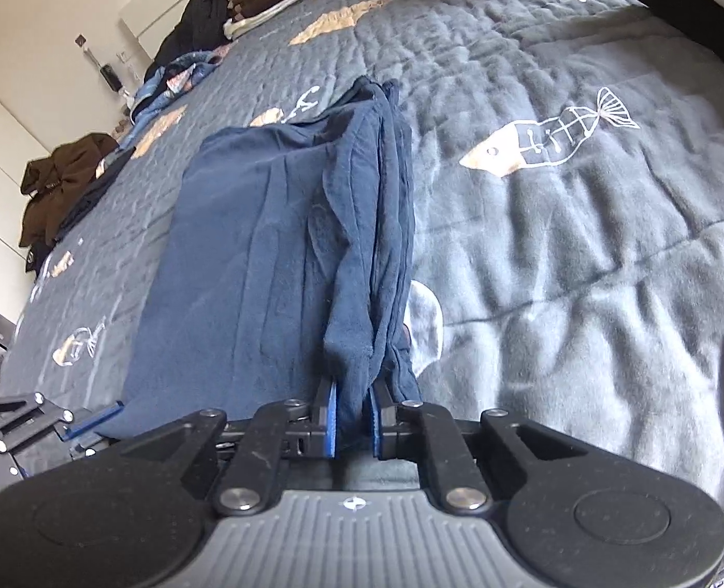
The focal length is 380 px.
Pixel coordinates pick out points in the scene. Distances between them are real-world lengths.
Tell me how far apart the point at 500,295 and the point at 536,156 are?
106mm

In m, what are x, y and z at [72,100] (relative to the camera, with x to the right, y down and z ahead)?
(-1.769, -1.198, 1.636)

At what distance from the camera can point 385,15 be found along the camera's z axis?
53.6 centimetres

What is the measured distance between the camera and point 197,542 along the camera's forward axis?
0.150 ft

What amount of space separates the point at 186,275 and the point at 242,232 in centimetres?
5.5

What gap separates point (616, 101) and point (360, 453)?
0.280 m

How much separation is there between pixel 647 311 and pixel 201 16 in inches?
61.09

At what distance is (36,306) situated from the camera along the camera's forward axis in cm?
60.7

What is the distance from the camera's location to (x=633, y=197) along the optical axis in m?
0.169

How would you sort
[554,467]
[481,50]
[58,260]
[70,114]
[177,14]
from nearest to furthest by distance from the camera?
[554,467] → [481,50] → [58,260] → [177,14] → [70,114]

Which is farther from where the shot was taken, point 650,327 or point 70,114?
point 70,114

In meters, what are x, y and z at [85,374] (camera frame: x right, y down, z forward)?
(-0.311, 0.091, 0.347)

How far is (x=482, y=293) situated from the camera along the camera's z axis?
0.195 m

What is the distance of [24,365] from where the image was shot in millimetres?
489

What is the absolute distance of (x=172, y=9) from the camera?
1307mm

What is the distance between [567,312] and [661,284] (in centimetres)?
5.1

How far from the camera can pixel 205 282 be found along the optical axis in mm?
241

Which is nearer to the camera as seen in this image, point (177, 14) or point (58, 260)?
point (58, 260)

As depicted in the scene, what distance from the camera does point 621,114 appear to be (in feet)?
0.652

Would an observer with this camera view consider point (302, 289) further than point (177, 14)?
No

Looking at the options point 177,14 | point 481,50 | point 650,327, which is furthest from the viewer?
point 177,14

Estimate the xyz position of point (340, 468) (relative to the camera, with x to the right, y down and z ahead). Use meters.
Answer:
(-0.008, 0.071, 0.145)

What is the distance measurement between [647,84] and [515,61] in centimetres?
12.8
